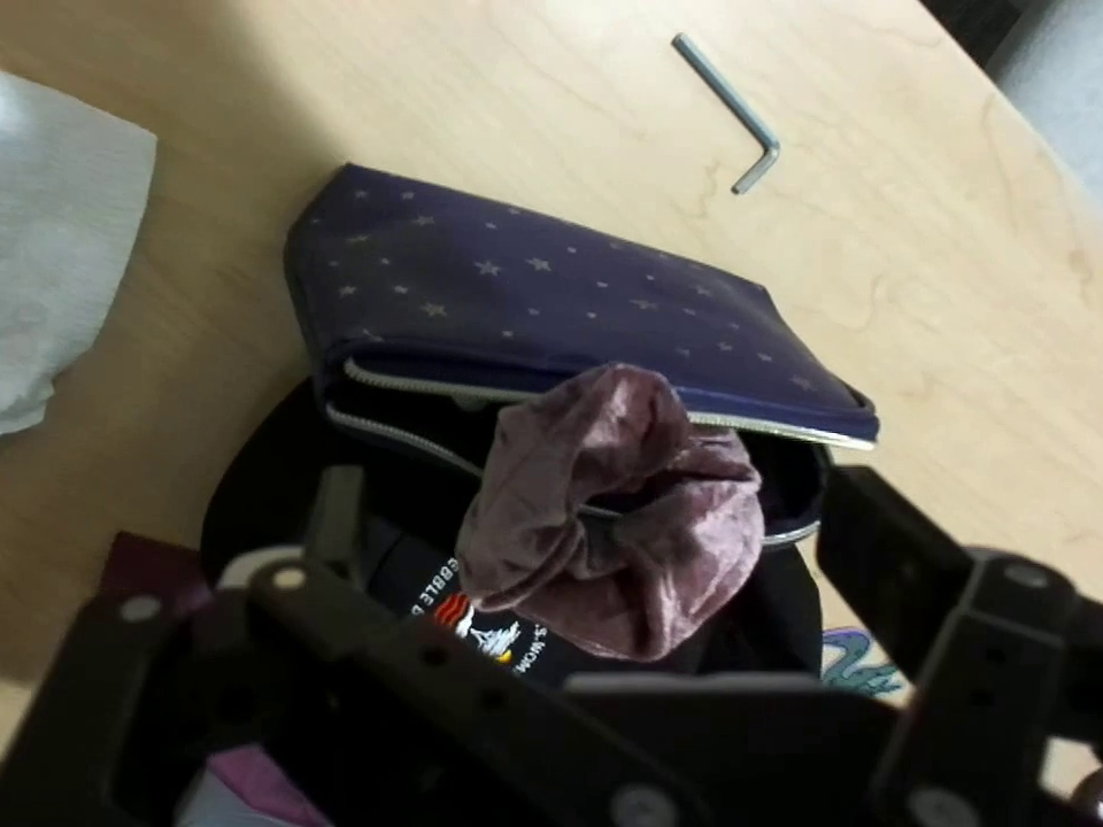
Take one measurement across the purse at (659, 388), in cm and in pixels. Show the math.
Physical size ≈ 17.4 cm
Opposite edges: (287, 279), (863, 449)
Size in pixels = √((863 - 287)² + (449 - 279)²) = 601 px
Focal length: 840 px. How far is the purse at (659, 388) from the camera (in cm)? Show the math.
Distance = focal length × physical size / size in pixels = 840 × 17.4 / 601 = 24.3 cm
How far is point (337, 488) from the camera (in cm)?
14.4
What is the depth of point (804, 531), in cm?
24.7
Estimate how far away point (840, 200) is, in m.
0.320
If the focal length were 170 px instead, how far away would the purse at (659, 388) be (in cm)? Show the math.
Distance = focal length × physical size / size in pixels = 170 × 17.4 / 601 = 4.9 cm
